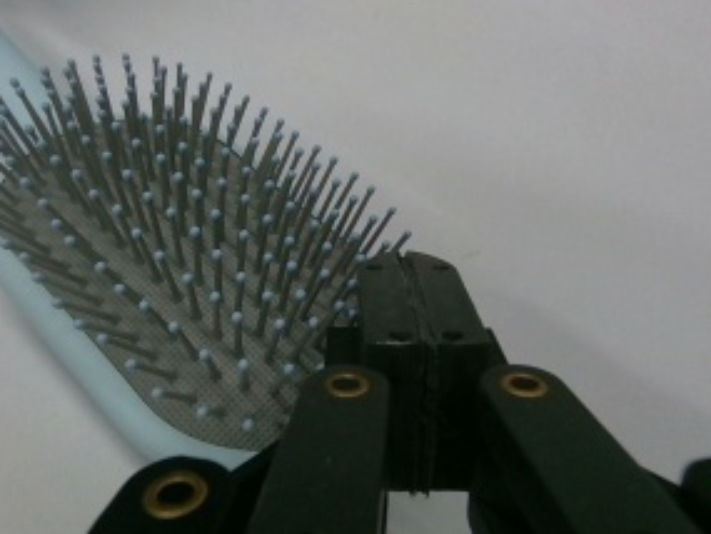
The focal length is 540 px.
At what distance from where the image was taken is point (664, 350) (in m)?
0.140

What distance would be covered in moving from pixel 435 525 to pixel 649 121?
151 millimetres

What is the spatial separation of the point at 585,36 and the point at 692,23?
4.7 cm

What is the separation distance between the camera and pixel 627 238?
158 millimetres

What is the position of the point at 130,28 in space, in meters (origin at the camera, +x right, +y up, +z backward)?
(-0.084, 0.089, -0.202)

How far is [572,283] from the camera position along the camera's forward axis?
15.0 cm

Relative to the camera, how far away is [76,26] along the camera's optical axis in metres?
0.202

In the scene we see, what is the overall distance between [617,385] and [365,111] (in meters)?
0.114

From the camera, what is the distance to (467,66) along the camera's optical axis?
197 mm

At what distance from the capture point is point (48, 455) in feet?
0.399

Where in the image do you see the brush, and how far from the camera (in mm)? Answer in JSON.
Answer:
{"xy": [165, 275], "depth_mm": 99}

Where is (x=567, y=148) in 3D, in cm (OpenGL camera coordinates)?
(6.9, 3.9, -17.7)

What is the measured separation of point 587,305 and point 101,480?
0.418ft

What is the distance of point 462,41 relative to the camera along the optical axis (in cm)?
20.4

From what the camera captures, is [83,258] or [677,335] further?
[677,335]

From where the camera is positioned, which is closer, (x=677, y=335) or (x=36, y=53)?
(x=677, y=335)

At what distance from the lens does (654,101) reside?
19.0cm

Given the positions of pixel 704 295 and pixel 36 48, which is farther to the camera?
pixel 36 48
